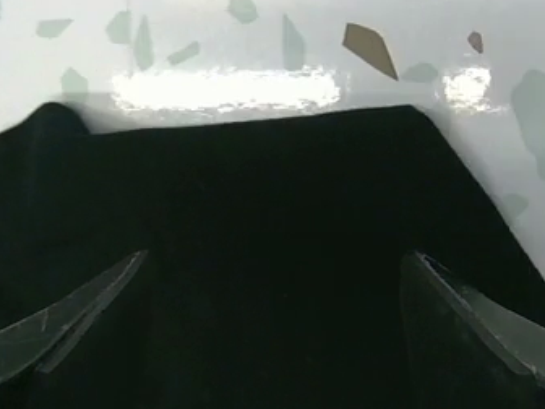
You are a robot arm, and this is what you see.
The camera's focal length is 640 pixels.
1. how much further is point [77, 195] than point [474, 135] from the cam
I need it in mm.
32 millimetres.
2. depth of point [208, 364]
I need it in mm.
189 millimetres.
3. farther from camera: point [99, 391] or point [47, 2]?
Point [47, 2].
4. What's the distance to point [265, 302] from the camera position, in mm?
179 millimetres.
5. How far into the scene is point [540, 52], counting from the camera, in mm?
147 millimetres.
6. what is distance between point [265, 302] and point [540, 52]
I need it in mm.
96 millimetres.
